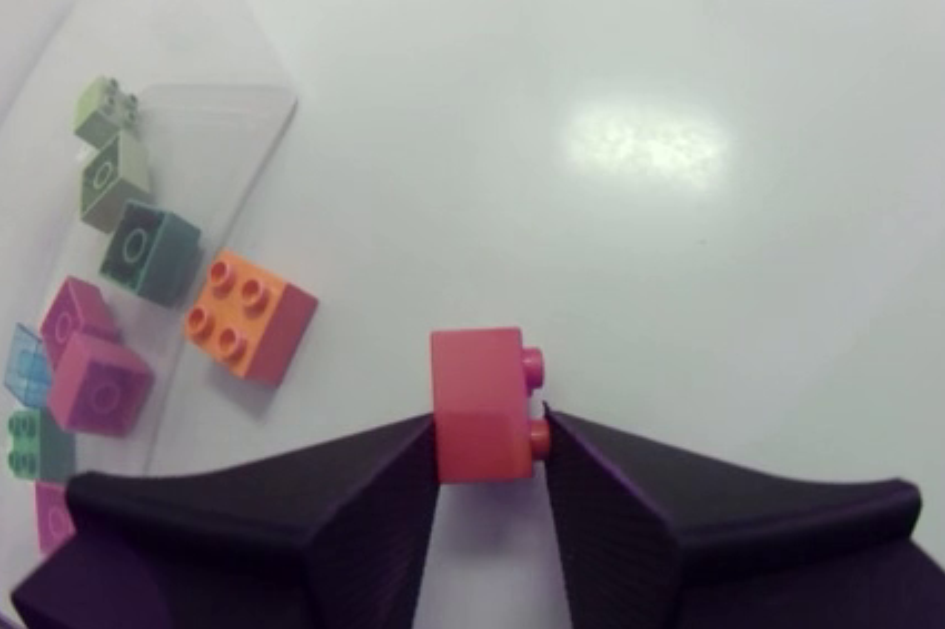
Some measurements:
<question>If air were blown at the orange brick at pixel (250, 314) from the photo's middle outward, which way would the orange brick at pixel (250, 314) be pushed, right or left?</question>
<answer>left</answer>
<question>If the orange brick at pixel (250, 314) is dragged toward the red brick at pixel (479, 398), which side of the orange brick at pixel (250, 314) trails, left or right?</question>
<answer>left</answer>
